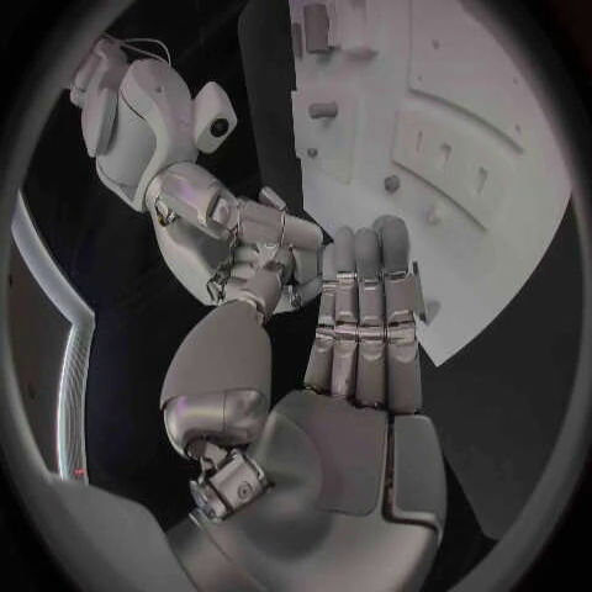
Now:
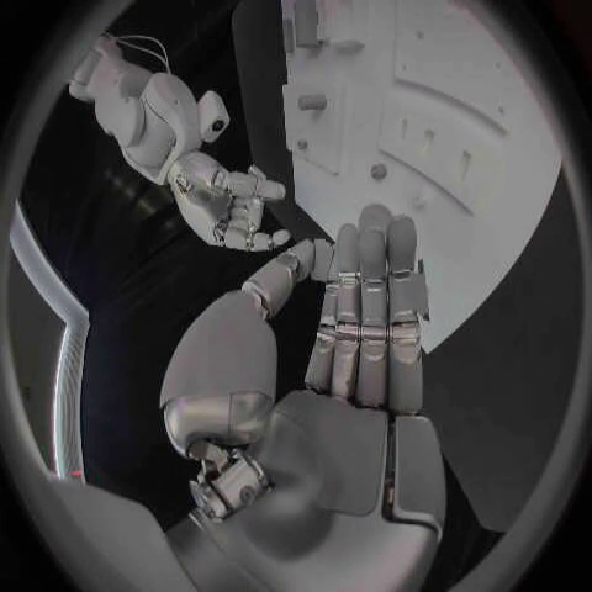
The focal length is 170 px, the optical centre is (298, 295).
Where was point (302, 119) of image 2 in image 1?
[312, 126]
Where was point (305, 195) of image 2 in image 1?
[315, 205]
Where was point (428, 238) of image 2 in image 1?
[441, 253]
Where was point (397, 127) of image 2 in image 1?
[412, 139]
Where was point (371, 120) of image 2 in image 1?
[385, 130]
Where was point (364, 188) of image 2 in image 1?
[376, 199]
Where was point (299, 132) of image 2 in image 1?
[308, 140]
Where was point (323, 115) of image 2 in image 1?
[334, 123]
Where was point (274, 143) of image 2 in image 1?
[282, 150]
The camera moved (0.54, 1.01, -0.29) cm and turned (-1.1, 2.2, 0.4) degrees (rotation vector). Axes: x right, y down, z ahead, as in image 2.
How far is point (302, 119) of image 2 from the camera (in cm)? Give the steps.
In image 1: (312, 126)
Lens distortion: small
With the camera's turn undone = (312, 126) rotated by (1.1, -2.2, -0.4) degrees = (304, 120)
Shift in x = 304 − 302 = 2 px, too small to triangulate
Depth ≈ 21.4 cm
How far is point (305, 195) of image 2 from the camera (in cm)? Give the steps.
In image 1: (315, 205)
Lens distortion: too large to triangulate
Depth ≈ 33.7 cm
